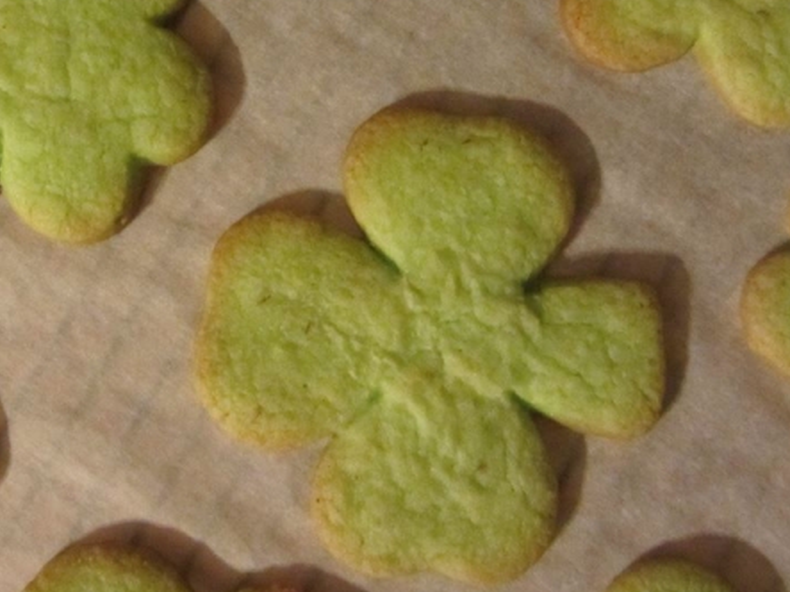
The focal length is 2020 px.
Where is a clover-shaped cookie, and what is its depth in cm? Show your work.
Position in the image: (427, 345)
Edge pixels: (380, 113), (480, 580)
Apparent size = sqrt((480 - 380)**2 + (580 - 113)**2) = 478 px
Physical size ~ 6.7 cm
Distance from the camera = focal length * physical size / apparent size = 2020 * 6.7 / 478 = 28.3 cm
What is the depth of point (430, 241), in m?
0.28
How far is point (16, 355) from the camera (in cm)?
29.0
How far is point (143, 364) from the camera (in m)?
0.29
